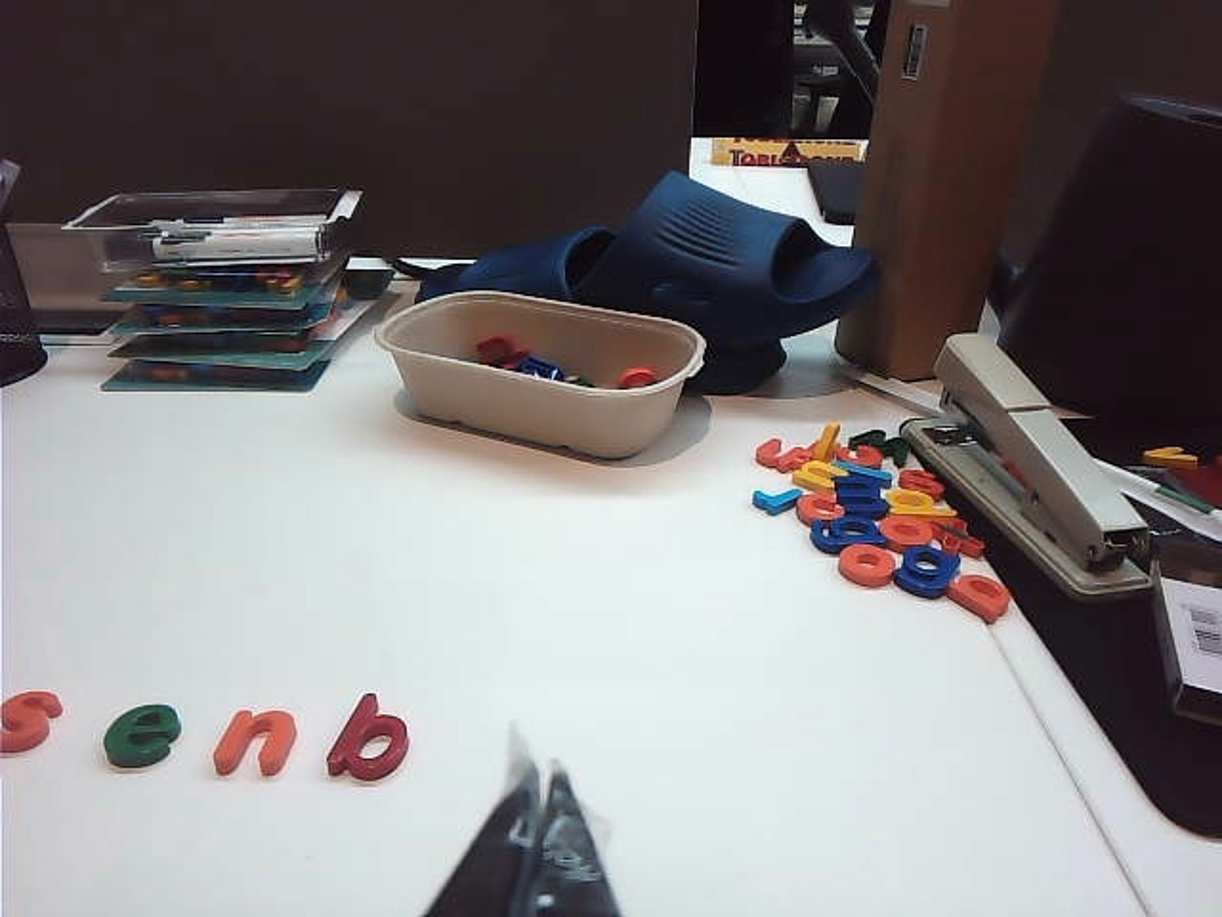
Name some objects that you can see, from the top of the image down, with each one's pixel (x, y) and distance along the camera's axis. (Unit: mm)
1. cardboard box: [959, 79]; 478 mm
2. yellow Toblerone box: [736, 151]; 1193 mm
3. clear plastic case: [128, 232]; 571 mm
4. clear plastic case: [268, 285]; 574 mm
5. beige plastic container: [432, 342]; 544 mm
6. black mesh cup: [23, 354]; 557 mm
7. stapler: [997, 440]; 425 mm
8. red letter s: [25, 717]; 298 mm
9. orange letter n: [277, 728]; 298 mm

